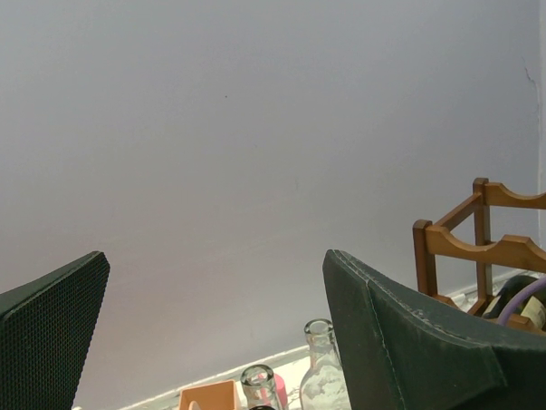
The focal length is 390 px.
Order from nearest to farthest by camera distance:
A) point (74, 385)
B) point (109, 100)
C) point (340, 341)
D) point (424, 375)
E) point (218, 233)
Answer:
point (424, 375) < point (74, 385) < point (340, 341) < point (109, 100) < point (218, 233)

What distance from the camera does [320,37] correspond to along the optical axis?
2.122 feet

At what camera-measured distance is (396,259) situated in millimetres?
803

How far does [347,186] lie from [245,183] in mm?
191

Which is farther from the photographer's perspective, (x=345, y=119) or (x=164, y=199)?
(x=345, y=119)

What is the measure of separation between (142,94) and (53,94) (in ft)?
0.413

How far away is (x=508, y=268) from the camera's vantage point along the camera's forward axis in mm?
899

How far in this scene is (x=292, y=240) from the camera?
718 mm

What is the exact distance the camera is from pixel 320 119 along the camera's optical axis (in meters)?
0.679

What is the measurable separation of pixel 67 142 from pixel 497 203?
69.8 cm

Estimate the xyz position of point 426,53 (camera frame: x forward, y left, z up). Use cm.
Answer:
(71.7, -26.8, 26.5)

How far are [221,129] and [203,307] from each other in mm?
314

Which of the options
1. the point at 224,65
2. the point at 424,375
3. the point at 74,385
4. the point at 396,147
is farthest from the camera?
the point at 396,147

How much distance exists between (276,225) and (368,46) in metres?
0.340

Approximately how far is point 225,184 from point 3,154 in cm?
33.7

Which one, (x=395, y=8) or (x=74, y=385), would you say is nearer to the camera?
(x=74, y=385)

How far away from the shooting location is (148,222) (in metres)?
0.624

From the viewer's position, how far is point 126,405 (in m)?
0.688

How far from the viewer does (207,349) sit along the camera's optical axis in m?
0.716

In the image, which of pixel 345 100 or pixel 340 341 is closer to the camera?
pixel 340 341

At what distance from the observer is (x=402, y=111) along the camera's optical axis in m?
0.728

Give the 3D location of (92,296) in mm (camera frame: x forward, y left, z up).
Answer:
(127, 61, -31)

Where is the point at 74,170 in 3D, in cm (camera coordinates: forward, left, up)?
(57.0, 30.3, 5.2)
